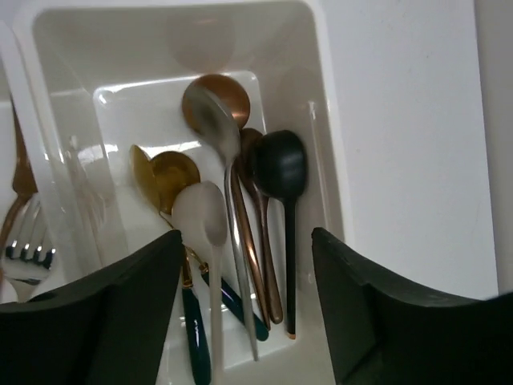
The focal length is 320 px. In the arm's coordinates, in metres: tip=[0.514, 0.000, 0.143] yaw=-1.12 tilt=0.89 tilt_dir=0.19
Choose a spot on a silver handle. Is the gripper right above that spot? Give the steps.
Silver handle: pixel (234, 222)
Where the gripper would land: (223, 223)
Offset right in the picture ≈ 0.017 m
Offset up in the picture ≈ -0.004 m
Picture right, in the arm's axes = (cos(yaw), sin(yaw)) = (cos(-1.12), sin(-1.12)) = (0.436, -0.900)
Picture up, in the arm's axes = (-sin(yaw), cos(yaw)) = (0.900, 0.436)
Move = offset right × picture right + offset up × picture up = 0.017 × (0.436, -0.900) + (-0.004) × (0.900, 0.436) = (0.004, -0.017) m
Goal = tip + move = (0.514, 0.000) + (0.004, -0.017) = (0.518, -0.017) m
Length of the move = √(0.004² + (-0.017)²) = 0.017 m
Lined up (within 0.02 m)? 0.017 < 0.02, so yes
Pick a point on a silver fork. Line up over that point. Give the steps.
Silver fork: pixel (27, 256)
Where the gripper would land: (223, 223)
Offset right in the picture ≈ -0.122 m
Offset up in the picture ≈ -0.020 m
Picture right, in the arm's axes = (cos(yaw), sin(yaw)) = (cos(-1.12), sin(-1.12)) = (0.436, -0.900)
Picture up, in the arm's axes = (-sin(yaw), cos(yaw)) = (0.900, 0.436)
Move = offset right × picture right + offset up × picture up = -0.122 × (0.436, -0.900) + (-0.020) × (0.900, 0.436) = (-0.071, 0.101) m
Goal = tip + move = (0.514, 0.000) + (-0.071, 0.101) = (0.443, 0.101) m
Length of the move = √((-0.071)² + 0.101²) = 0.123 m
Lined up to begin with (within 0.02 m)? 0.123 ≥ 0.02, so no
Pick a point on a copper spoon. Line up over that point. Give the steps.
Copper spoon: pixel (250, 135)
Where the gripper would land: (223, 223)
Offset right in the picture ≈ 0.026 m
Offset up in the picture ≈ 0.062 m
Picture right, in the arm's axes = (cos(yaw), sin(yaw)) = (cos(-1.12), sin(-1.12)) = (0.436, -0.900)
Picture up, in the arm's axes = (-sin(yaw), cos(yaw)) = (0.900, 0.436)
Move = offset right × picture right + offset up × picture up = 0.026 × (0.436, -0.900) + 0.062 × (0.900, 0.436) = (0.067, 0.004) m
Goal = tip + move = (0.514, 0.000) + (0.067, 0.004) = (0.581, 0.004) m
Length of the move = √(0.067² + 0.004²) = 0.067 m
Lined up to begin with (within 0.02 m)? 0.067 ≥ 0.02, so no
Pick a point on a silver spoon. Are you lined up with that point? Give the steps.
Silver spoon: pixel (218, 128)
Where the gripper would land: (223, 223)
Offset right in the picture ≈ 0.001 m
Offset up in the picture ≈ 0.064 m
Picture right, in the arm's axes = (cos(yaw), sin(yaw)) = (cos(-1.12), sin(-1.12)) = (0.436, -0.900)
Picture up, in the arm's axes = (-sin(yaw), cos(yaw)) = (0.900, 0.436)
Move = offset right × picture right + offset up × picture up = 0.001 × (0.436, -0.900) + 0.064 × (0.900, 0.436) = (0.058, 0.027) m
Goal = tip + move = (0.514, 0.000) + (0.058, 0.027) = (0.572, 0.027) m
Length of the move = √(0.058² + 0.027²) = 0.064 m
Lined up (within 0.02 m)? 0.064 ≥ 0.02, so no
